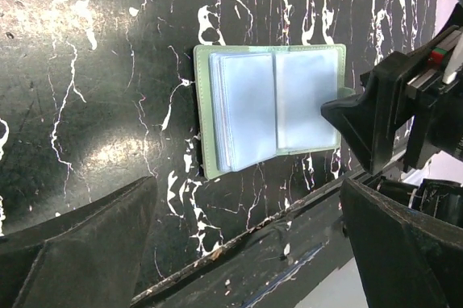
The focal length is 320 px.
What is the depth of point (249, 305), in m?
0.326
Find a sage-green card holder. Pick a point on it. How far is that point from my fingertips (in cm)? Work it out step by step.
Where the fingertips would meet: pixel (248, 187), depth ≈ 14.9 cm
Sage-green card holder: pixel (262, 95), depth ≈ 28.0 cm
Ahead = object depth − fingertip depth = 28.0 − 14.9 = 13.1 cm
Right of the fingertips ≈ 1.1 cm
Down from the fingertips ≈ -6.5 cm
Total distance = √(ahead² + right² + down²) = √(13.1² + 1.1² + (-6.5)²) = 14.7 cm
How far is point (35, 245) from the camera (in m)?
0.070
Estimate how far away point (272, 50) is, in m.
0.284
